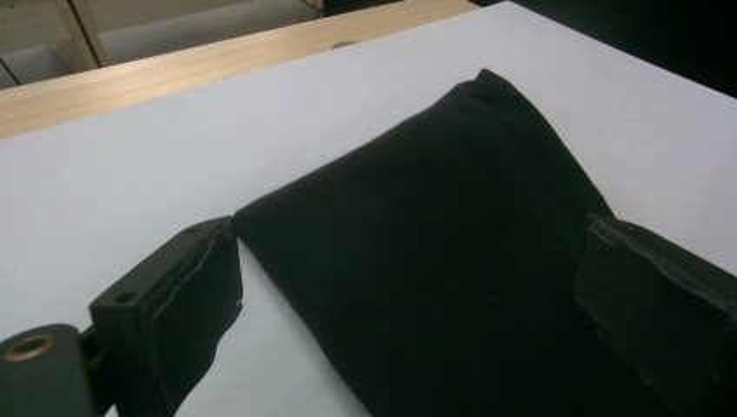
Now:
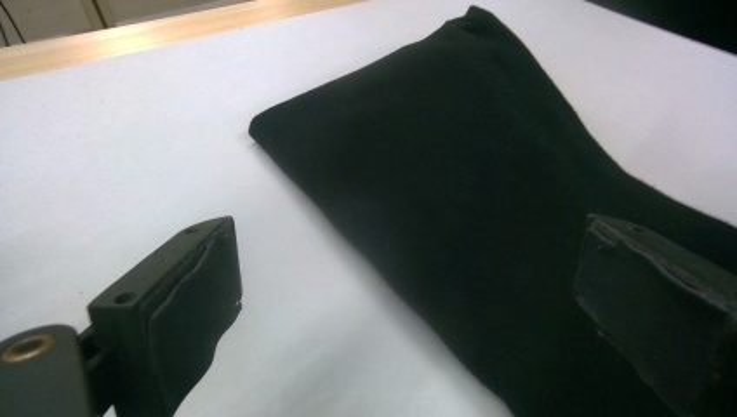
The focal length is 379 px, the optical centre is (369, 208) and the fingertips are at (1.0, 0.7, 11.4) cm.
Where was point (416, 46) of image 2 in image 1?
[425, 115]
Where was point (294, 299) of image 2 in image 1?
out of view
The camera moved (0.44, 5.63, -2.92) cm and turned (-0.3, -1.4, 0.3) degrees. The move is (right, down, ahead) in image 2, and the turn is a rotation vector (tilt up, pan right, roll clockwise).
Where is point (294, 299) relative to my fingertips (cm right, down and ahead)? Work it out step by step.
Match in image 1: out of view, so can't triangulate
Depth by eye: about 16.9 cm
Right of the camera = (x - centre x) * depth / focal length = (294 - 369) * 16.9 / 379 = -3.3 cm
Down from the camera = (y - centre y) * depth / focal length = (299 - 208) * 16.9 / 379 = 4.1 cm
Offset = (right, down, depth) - fingertips = (-3.3, 4.1, 16.9) - (1.0, 0.7, 11.4) = (-4.3, 3.4, 5.5) cm
If I closed now, would that point be between the fingertips? no
